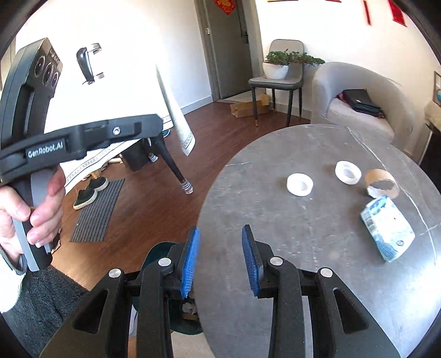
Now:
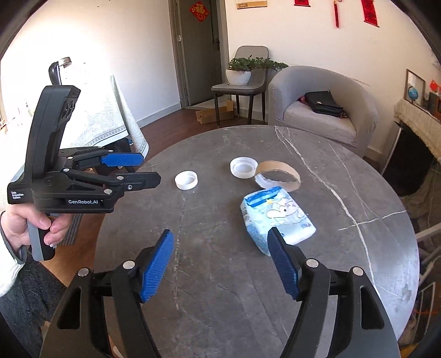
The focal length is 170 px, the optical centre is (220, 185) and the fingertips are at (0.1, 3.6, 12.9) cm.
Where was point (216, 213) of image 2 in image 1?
[341, 222]
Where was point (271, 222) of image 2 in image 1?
[389, 230]
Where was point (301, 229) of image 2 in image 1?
[409, 236]
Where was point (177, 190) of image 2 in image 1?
[291, 196]
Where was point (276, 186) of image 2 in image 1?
[383, 194]
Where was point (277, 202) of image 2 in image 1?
[388, 211]
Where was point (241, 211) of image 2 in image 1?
[363, 220]
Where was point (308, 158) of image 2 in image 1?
[387, 165]
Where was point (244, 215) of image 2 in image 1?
[369, 225]
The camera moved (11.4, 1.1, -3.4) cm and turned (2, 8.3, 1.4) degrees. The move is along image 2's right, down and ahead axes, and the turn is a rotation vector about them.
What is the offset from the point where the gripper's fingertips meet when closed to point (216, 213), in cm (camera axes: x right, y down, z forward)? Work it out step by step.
In image 1: (341, 222)
Lens distortion: too large to triangulate
Estimated depth ≈ 19.5 cm
Right of the camera = (x − centre x) × depth ÷ focal length = (216 − 220) × 19.5 ÷ 170 = -0.5 cm
Down from the camera = (y − centre y) × depth ÷ focal length = (213 − 185) × 19.5 ÷ 170 = 3.2 cm
Offset = (right, down, depth) − fingertips = (-0.5, 3.2, 19.5) − (0.1, 3.6, 12.9) = (-0.6, -0.4, 6.6) cm
Between the fingers? no
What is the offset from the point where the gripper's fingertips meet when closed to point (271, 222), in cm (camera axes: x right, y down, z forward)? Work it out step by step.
In image 1: (389, 230)
Lens distortion: too large to triangulate
Estimated depth ≈ 16.5 cm
Right of the camera ≈ 5.2 cm
Down from the camera ≈ 3.7 cm
Offset = (right, down, depth) − fingertips = (5.2, 3.7, 16.5) − (0.1, 3.6, 12.9) = (5.1, 0.1, 3.6) cm
Between the fingers? no
